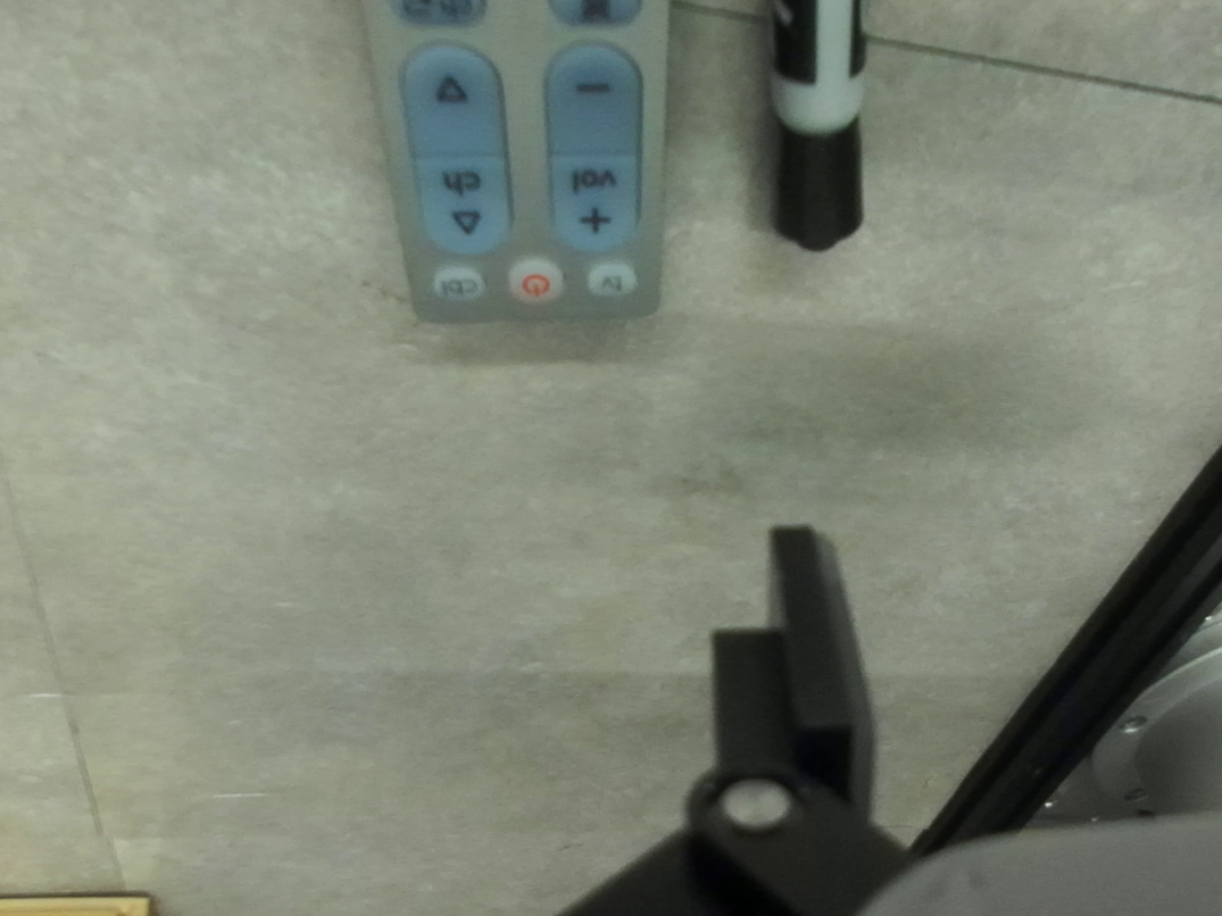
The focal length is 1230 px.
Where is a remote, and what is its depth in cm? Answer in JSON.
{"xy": [525, 131], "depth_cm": 20.2}
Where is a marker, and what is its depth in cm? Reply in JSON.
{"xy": [819, 86], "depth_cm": 20.9}
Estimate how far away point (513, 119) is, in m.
0.20
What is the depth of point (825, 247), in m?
0.24
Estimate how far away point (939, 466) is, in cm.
31.3
